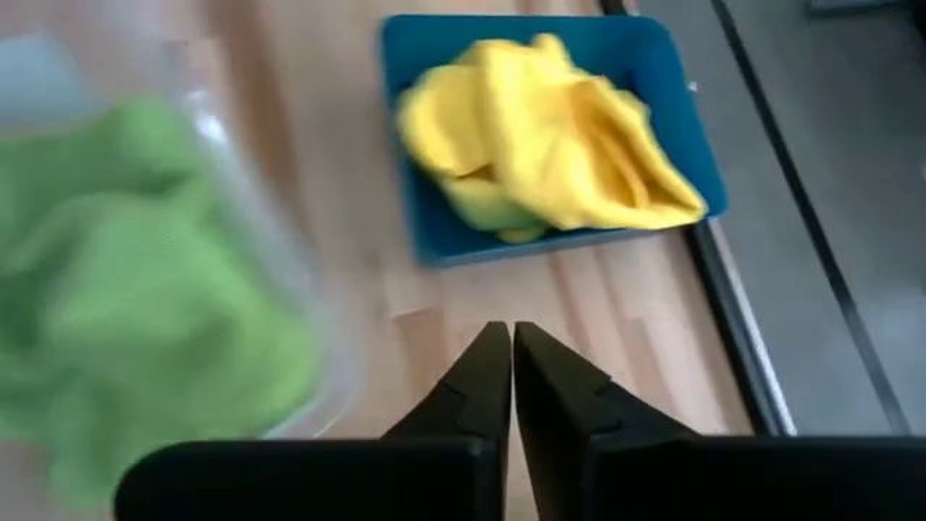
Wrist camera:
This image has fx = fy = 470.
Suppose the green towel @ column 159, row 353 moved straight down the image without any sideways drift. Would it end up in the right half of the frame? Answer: no
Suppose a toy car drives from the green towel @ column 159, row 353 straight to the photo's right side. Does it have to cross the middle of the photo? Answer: yes
